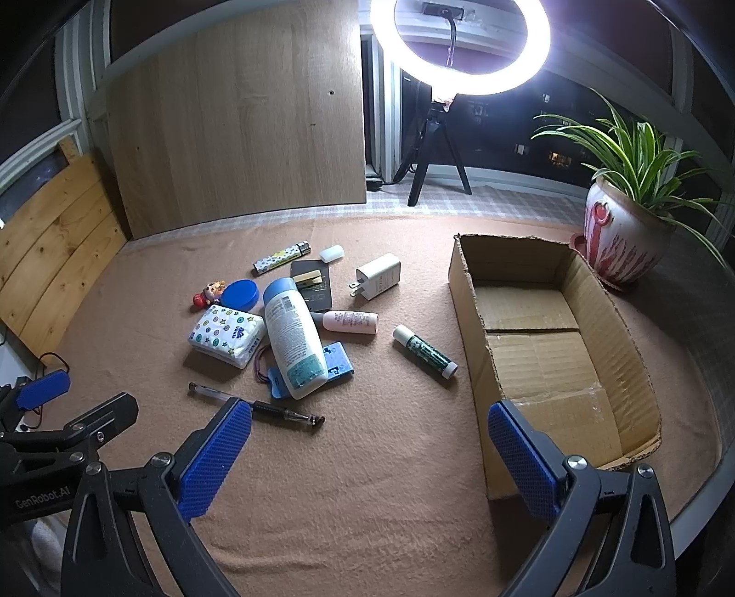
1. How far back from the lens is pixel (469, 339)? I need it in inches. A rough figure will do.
10in
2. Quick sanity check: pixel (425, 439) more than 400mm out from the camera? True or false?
False
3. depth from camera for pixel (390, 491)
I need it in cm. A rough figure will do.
19cm
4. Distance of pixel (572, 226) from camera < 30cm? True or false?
False
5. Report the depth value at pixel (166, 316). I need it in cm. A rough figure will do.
32cm
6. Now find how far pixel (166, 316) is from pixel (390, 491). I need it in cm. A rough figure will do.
35cm
